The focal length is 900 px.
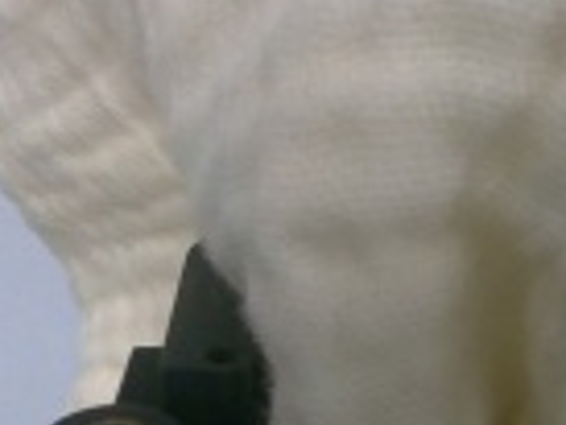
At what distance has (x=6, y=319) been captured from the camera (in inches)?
9.09

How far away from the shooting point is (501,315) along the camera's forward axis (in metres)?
0.072

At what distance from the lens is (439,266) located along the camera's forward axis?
0.072 metres

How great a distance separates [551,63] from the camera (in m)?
0.066

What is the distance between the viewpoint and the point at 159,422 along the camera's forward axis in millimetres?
76

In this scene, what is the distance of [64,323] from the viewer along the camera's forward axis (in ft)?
0.758

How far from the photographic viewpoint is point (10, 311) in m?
0.231
